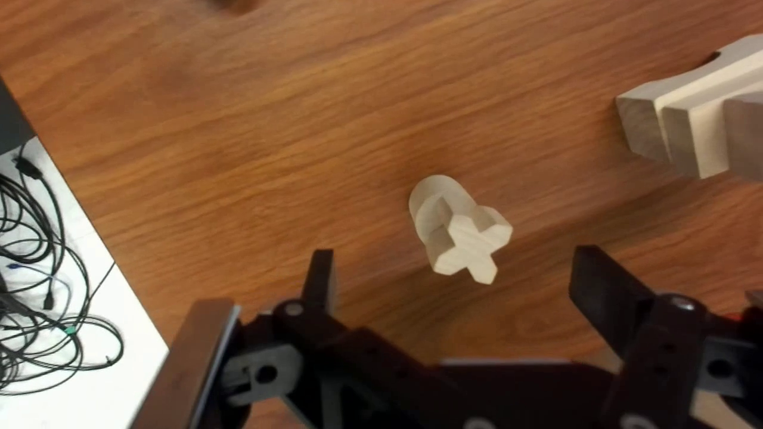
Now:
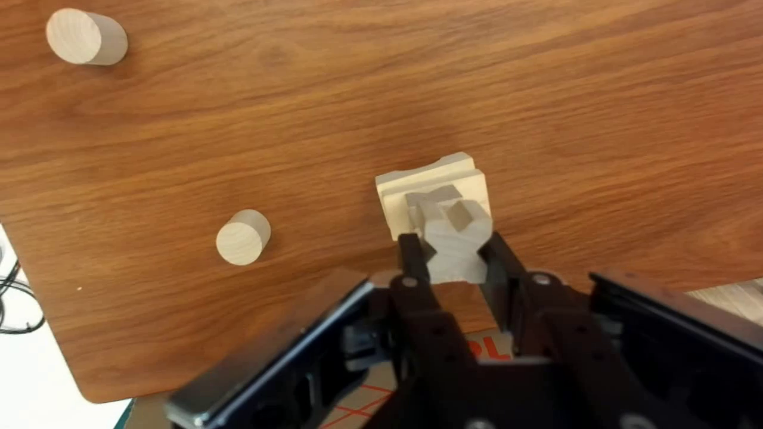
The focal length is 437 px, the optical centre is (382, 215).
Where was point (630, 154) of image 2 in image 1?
out of view
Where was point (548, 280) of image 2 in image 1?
on the gripper
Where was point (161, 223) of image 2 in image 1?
[316, 214]
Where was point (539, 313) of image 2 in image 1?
on the gripper
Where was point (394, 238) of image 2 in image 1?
[716, 172]
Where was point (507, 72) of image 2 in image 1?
out of view
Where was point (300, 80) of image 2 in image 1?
out of view
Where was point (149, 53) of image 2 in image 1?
out of view
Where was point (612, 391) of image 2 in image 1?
on the gripper
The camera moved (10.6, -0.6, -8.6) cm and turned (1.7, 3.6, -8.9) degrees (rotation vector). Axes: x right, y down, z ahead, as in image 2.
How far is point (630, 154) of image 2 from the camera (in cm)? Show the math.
Same point in image 1: out of view, so can't triangulate
Depth ≈ 29.5 cm
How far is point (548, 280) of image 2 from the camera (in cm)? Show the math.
Same point in image 1: it moves with the camera, so can't triangulate
Depth ≈ 12.8 cm
